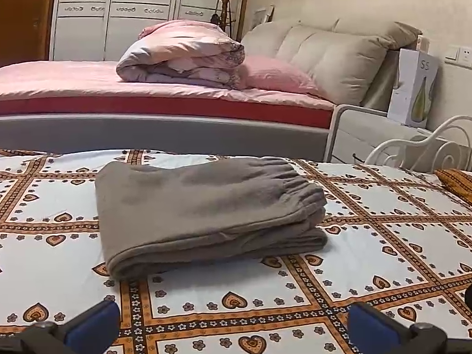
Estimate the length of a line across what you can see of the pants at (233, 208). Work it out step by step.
Real size ≈ 30.6 cm
Edges: (98, 223), (326, 198)
Apparent size = √((326 - 98)² + (223 - 198)²) = 229 px
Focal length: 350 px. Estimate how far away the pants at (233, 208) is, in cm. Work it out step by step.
Distance from the camera = focal length × real size / apparent size = 350 × 30.6 / 229 = 46.8 cm
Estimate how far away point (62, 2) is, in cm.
298.8
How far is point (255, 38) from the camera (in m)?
2.596
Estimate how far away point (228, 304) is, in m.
0.353
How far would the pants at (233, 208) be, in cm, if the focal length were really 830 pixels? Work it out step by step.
Distance from the camera = focal length × real size / apparent size = 830 × 30.6 / 229 = 110.9 cm
